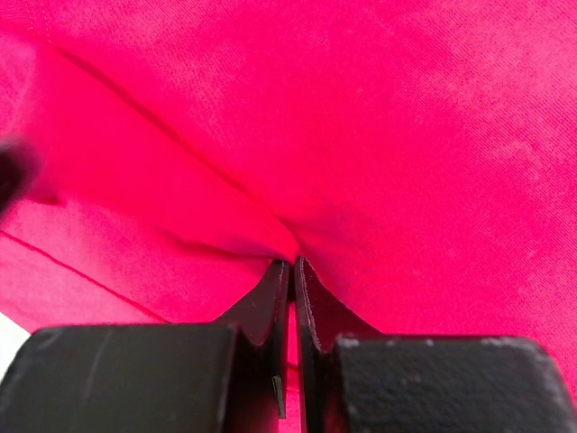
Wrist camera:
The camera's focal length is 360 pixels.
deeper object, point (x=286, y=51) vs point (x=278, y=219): point (x=278, y=219)
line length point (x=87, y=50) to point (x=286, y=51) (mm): 82
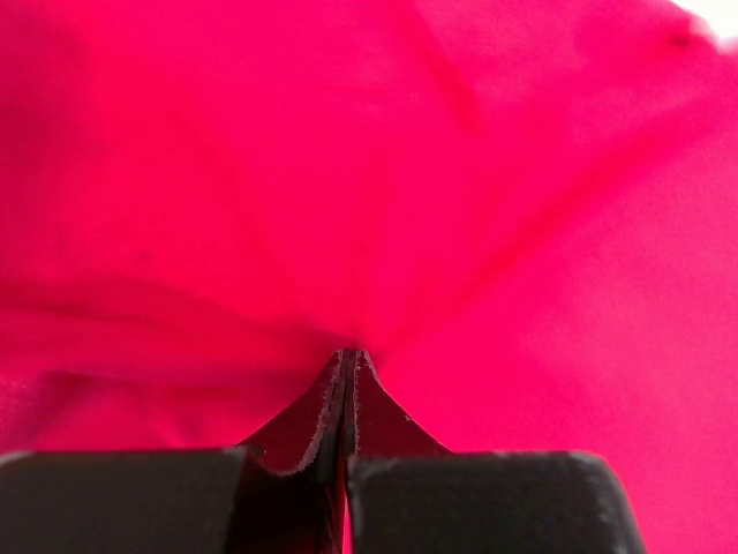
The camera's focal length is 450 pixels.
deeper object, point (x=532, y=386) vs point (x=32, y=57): point (x=532, y=386)
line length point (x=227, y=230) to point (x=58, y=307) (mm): 52
